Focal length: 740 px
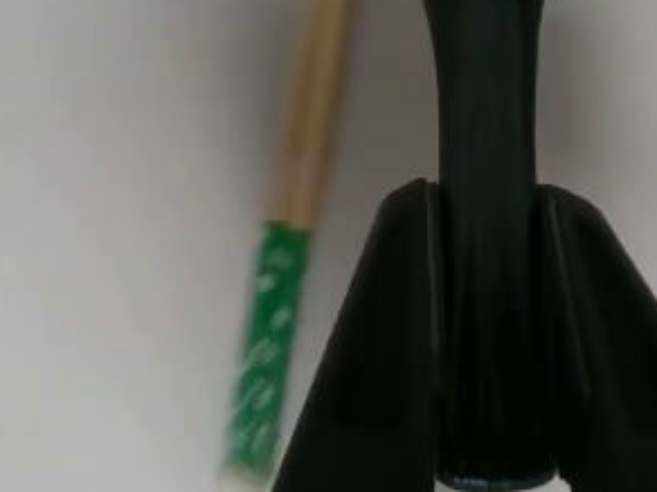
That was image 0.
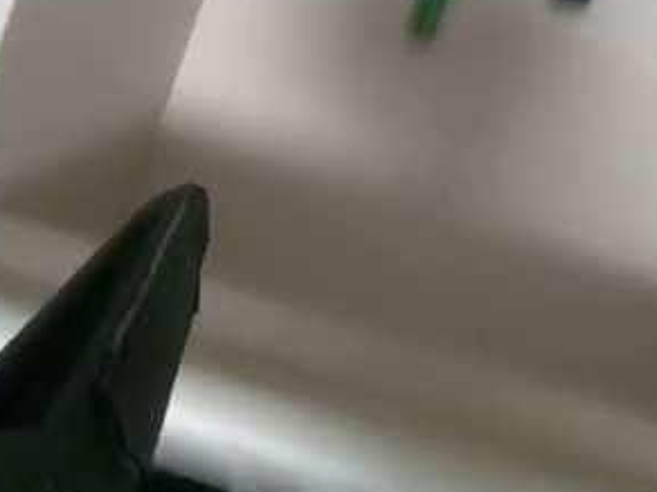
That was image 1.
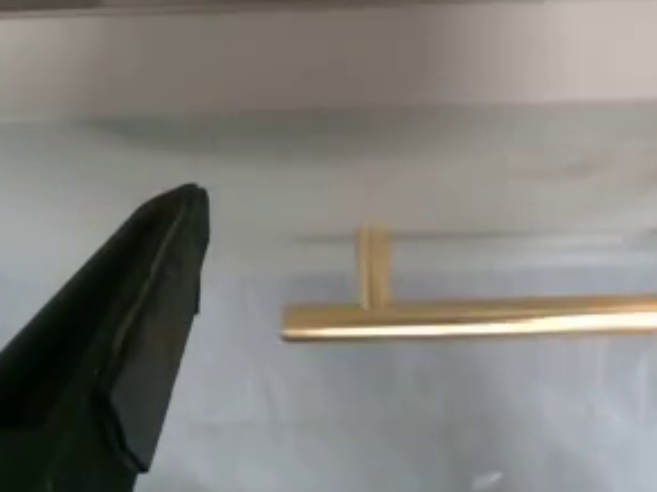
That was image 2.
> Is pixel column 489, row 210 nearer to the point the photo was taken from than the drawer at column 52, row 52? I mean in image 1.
No.
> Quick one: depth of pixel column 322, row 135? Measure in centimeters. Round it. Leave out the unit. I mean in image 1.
40
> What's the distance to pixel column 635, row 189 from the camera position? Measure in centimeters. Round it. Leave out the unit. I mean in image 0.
21
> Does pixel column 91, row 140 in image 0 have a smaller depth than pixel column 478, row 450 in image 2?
Yes.
